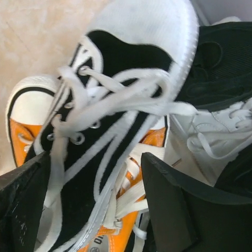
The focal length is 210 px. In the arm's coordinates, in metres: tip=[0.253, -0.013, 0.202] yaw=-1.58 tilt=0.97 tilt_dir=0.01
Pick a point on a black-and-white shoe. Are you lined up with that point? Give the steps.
Black-and-white shoe: pixel (112, 73)
Where the gripper would land, going straight down: (96, 155)
Gap right in the picture ≈ 0.011 m
Gap up in the picture ≈ 0.057 m
Picture right, in the arm's axes = (cos(yaw), sin(yaw)) = (cos(-1.58), sin(-1.58)) = (-0.009, -1.000)
Picture up, in the arm's axes = (-sin(yaw), cos(yaw)) = (1.000, -0.009)
Move = gap right × picture right + gap up × picture up = 0.011 × (-0.009, -1.000) + 0.057 × (1.000, -0.009) = (0.057, -0.012) m
Goal = tip + move = (0.253, -0.013) + (0.057, -0.012) = (0.310, -0.025) m
Length of the move = √(0.057² + (-0.012)²) = 0.058 m
Lined up (within 0.02 m)? 0.058 ≥ 0.02, so no
